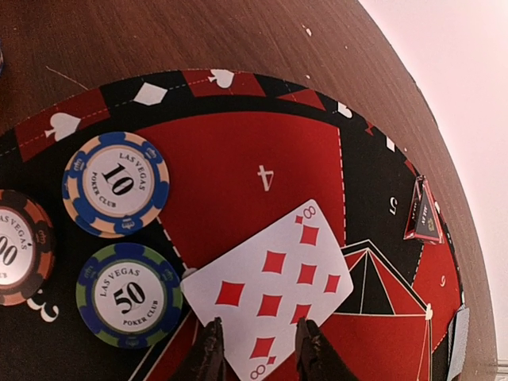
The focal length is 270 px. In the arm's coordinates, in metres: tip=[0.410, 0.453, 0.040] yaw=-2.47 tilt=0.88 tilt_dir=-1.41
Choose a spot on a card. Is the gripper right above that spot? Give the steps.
Card: at (286, 275)
Where the gripper would land: (240, 325)
Offset right in the picture ≈ 0.025 m
Offset up in the picture ≈ 0.022 m
Picture right, in the arm's axes = (cos(yaw), sin(yaw)) = (cos(-2.47), sin(-2.47)) = (-0.783, -0.622)
Picture up, in the arm's axes = (-sin(yaw), cos(yaw)) = (0.622, -0.783)
Move = offset right × picture right + offset up × picture up = 0.025 × (-0.783, -0.622) + 0.022 × (0.622, -0.783) = (-0.006, -0.033) m
Goal = tip + move = (0.410, 0.453) + (-0.006, -0.033) = (0.404, 0.420) m
Distance to move = √((-0.006)² + (-0.033)²) = 0.034 m
Lined up (within 0.02 m)? 0.034 ≥ 0.02, so no
